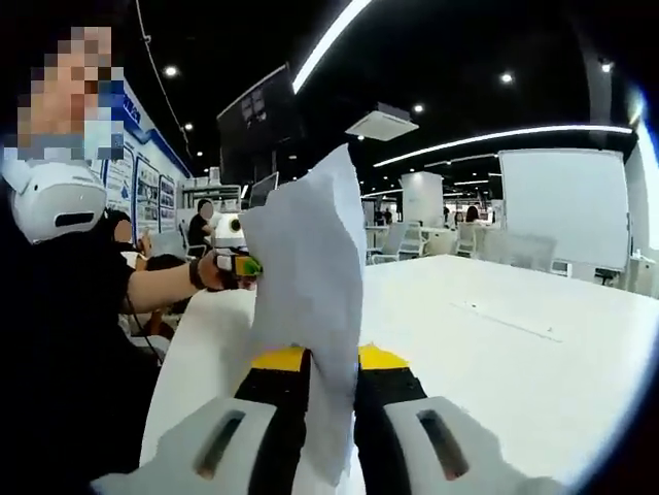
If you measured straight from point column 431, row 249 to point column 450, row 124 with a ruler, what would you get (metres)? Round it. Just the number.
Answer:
2.4
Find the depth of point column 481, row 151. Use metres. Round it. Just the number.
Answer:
3.9
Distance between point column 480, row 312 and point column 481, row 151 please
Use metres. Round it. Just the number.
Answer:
5.5
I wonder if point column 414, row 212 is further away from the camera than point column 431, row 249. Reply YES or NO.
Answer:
YES
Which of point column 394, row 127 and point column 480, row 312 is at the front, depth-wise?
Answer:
point column 480, row 312
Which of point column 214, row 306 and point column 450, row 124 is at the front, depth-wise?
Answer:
point column 214, row 306
